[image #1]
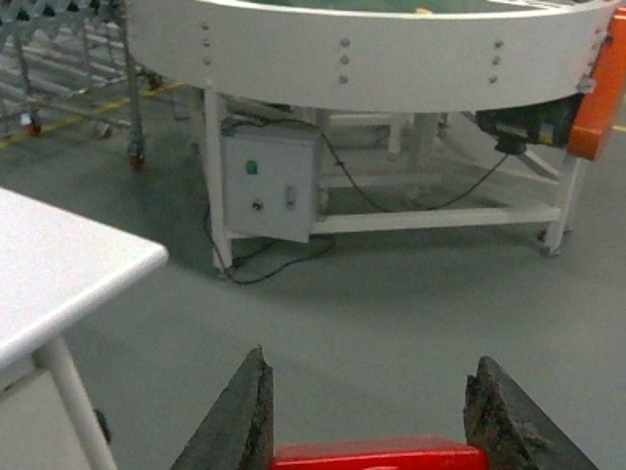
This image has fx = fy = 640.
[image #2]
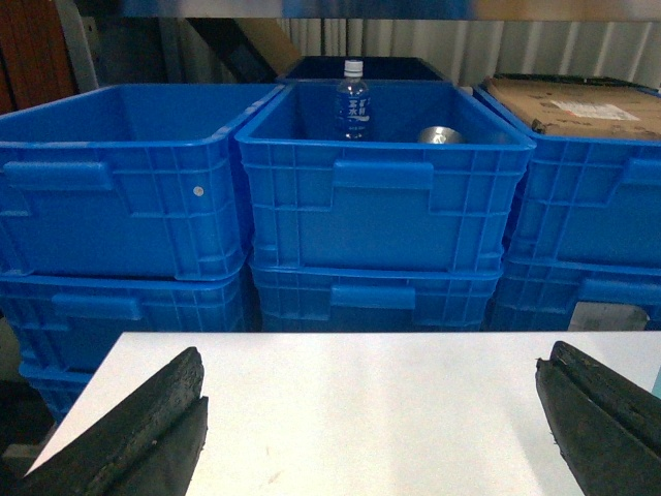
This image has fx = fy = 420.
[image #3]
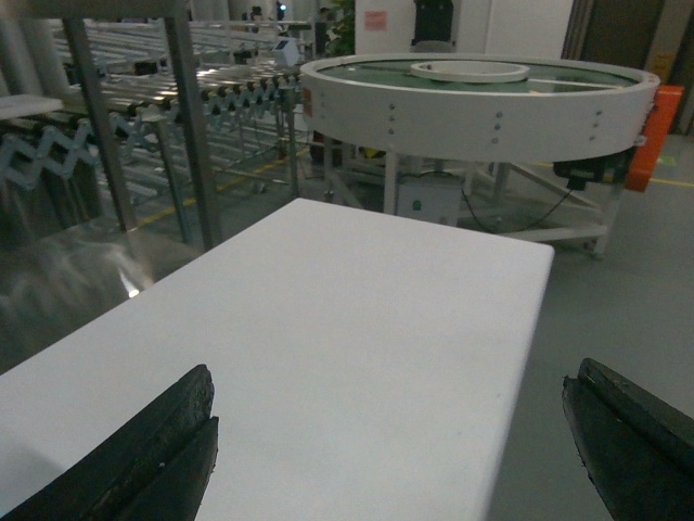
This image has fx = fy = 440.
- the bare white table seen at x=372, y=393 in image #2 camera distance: 0.41m
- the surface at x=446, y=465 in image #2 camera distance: 0.35m
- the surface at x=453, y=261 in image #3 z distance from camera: 0.68m
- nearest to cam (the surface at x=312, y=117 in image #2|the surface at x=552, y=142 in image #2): the surface at x=552, y=142 in image #2
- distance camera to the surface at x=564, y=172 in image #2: 0.47m
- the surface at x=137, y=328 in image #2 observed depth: 0.51m
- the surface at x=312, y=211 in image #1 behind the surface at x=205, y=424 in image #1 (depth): 1.79m
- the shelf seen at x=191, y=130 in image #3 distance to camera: 1.03m
